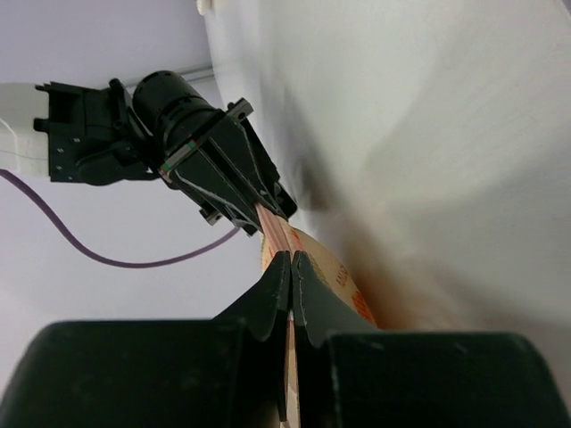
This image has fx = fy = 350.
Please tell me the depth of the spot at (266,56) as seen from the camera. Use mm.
The camera is 315 millimeters from the spot at (266,56).
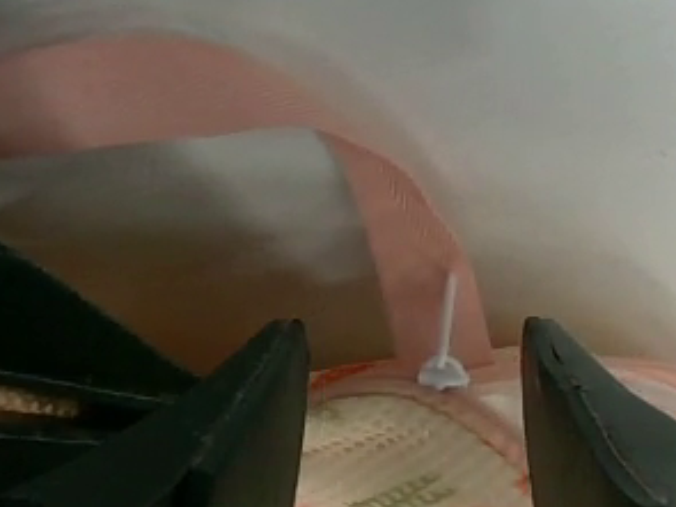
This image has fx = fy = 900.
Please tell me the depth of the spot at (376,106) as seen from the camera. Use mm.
The camera is 176 millimeters from the spot at (376,106).
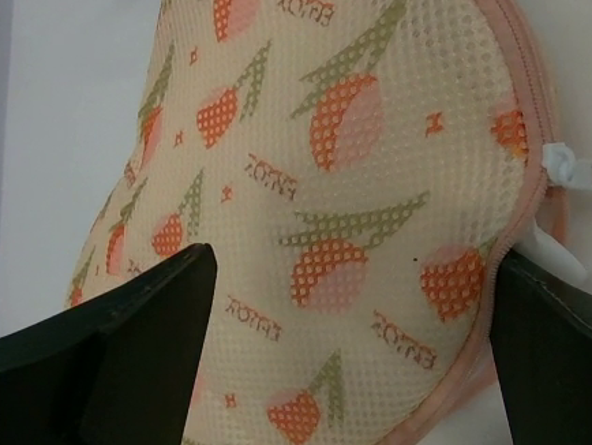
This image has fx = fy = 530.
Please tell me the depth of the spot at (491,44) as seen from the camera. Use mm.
The camera is 121 millimeters from the spot at (491,44).
